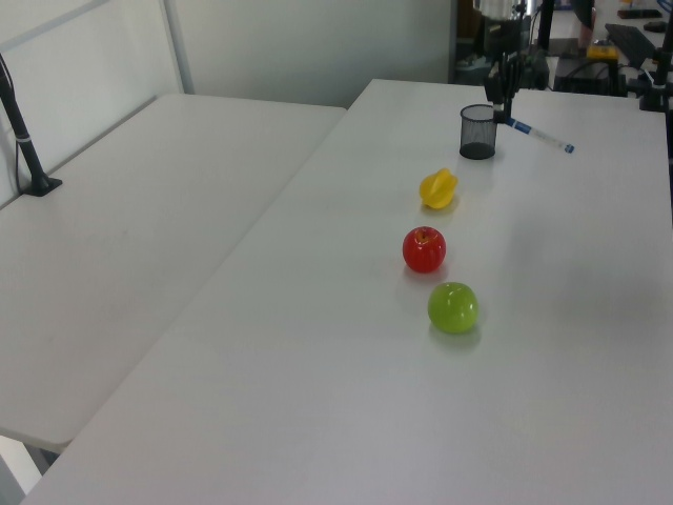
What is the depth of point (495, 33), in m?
1.065
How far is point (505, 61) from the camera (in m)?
1.086
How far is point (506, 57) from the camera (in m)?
1.085
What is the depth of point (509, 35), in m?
1.057
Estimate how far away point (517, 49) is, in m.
1.070
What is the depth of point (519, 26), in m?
1.053
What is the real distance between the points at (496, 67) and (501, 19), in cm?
7.7
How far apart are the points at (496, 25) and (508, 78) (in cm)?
9.1
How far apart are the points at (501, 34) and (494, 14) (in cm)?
3.4
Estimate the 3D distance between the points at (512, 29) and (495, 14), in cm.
3.8
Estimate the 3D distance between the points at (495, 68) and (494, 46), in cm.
3.6
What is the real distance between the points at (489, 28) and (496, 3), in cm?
4.6
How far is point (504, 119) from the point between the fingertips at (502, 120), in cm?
2.0
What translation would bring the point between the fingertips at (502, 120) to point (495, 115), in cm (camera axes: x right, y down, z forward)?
-1.7, -0.5, -2.1
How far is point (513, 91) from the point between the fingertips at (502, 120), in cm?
5.5
